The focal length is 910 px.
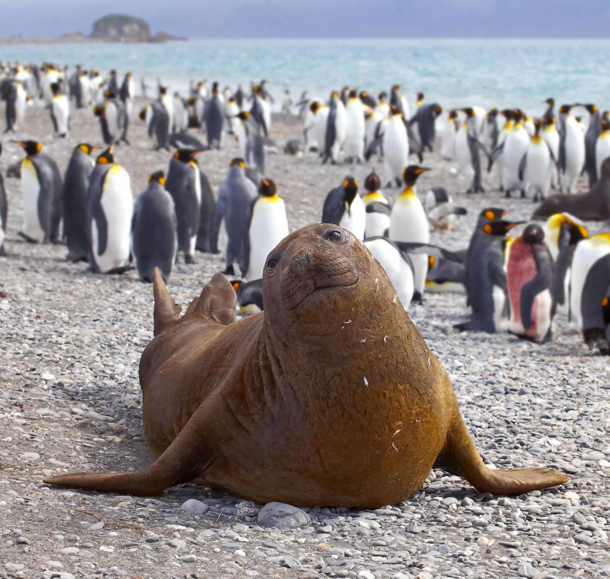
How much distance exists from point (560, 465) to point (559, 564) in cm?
126

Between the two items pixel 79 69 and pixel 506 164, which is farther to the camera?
pixel 79 69

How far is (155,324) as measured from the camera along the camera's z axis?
5102mm

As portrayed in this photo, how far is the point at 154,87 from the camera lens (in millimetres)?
57281

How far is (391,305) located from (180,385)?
3.92 ft

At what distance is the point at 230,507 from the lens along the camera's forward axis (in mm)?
3590

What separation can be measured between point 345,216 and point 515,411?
14.2 feet

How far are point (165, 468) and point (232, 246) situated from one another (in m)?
7.14

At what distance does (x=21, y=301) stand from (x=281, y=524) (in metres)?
4.65

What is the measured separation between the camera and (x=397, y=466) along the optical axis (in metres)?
3.39

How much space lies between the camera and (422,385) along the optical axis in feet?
11.1

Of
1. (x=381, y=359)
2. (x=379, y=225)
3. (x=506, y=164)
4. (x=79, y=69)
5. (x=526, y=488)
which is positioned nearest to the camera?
(x=381, y=359)

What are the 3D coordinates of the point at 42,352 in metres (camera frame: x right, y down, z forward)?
(-1.70, 0.41, 5.89)

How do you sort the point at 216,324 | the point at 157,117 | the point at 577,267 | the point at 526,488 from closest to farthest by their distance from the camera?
the point at 526,488, the point at 216,324, the point at 577,267, the point at 157,117

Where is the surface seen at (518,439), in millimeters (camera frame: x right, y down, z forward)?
(1131, 794, 4820)

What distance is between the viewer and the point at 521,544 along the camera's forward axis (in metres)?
3.33

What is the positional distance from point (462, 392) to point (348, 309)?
2.81 meters

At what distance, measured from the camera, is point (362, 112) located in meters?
23.0

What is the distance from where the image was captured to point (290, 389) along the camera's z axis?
335 cm

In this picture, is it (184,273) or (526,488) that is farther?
(184,273)

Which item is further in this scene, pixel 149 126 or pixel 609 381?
pixel 149 126

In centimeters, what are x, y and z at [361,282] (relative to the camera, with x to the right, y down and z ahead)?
(20, -3, 322)

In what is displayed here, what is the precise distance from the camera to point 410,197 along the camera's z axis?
34.7 feet
